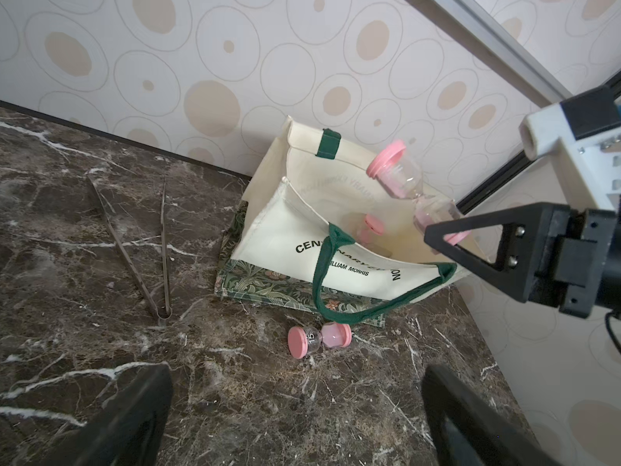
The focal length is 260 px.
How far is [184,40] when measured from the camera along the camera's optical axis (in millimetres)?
410

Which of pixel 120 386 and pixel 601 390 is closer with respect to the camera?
pixel 120 386

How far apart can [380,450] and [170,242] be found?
0.43m

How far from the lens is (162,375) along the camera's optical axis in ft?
0.28

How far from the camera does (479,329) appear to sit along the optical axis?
70.6 centimetres

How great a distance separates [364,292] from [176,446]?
0.31 metres

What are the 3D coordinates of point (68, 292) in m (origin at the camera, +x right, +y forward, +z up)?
(-0.293, 0.298, -0.068)

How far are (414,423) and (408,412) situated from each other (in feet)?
0.05

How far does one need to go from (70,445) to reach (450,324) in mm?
734

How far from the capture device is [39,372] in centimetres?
25.0

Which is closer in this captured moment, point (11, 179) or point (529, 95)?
point (11, 179)

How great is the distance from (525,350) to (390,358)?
1.368ft

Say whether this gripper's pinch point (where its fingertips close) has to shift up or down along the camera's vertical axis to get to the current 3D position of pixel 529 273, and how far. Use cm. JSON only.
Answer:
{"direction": "up", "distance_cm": 2.4}

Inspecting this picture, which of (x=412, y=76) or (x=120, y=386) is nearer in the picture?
(x=120, y=386)

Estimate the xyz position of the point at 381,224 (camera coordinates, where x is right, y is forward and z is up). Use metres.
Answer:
(0.127, 0.482, 0.014)

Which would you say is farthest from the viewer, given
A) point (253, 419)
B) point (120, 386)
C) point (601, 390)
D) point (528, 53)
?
point (601, 390)

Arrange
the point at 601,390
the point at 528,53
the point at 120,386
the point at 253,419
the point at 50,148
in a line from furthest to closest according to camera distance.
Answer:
the point at 601,390
the point at 528,53
the point at 50,148
the point at 253,419
the point at 120,386

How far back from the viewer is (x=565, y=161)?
20.5 centimetres

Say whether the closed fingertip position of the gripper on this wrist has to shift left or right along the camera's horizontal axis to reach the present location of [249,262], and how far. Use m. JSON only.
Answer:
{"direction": "left", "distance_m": 0.079}

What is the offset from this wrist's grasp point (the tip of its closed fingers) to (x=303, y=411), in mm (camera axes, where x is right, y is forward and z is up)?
(-6, 268, -182)

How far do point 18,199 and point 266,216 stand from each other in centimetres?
34.2

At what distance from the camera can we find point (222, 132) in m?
0.54

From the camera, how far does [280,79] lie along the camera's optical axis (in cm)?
48.7

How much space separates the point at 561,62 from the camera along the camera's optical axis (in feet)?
1.84

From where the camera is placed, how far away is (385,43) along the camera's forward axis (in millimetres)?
476

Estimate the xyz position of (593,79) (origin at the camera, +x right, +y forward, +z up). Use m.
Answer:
(0.614, 0.604, 0.313)

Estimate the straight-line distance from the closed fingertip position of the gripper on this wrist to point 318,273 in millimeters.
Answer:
212
